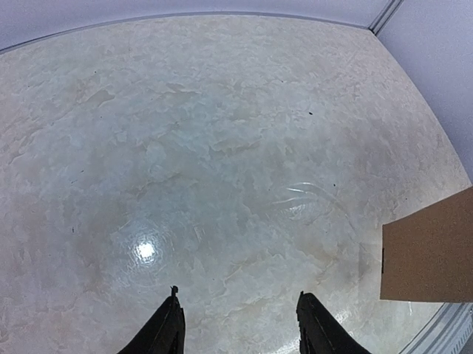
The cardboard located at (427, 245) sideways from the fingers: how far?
Right by 7.4 in
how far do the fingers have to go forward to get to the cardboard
3.6 in
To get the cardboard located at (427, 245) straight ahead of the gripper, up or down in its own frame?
Down
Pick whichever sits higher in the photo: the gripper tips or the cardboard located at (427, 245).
The cardboard located at (427, 245)
